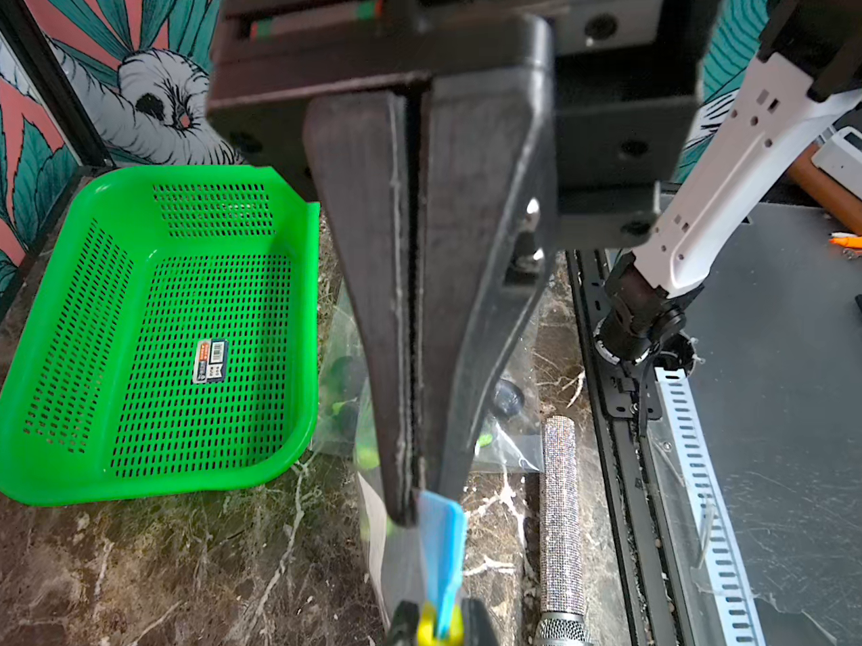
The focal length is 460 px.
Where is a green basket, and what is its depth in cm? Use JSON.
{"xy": [184, 258], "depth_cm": 60.2}
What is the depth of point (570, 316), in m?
0.615
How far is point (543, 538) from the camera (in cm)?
44.7
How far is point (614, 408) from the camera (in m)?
0.546
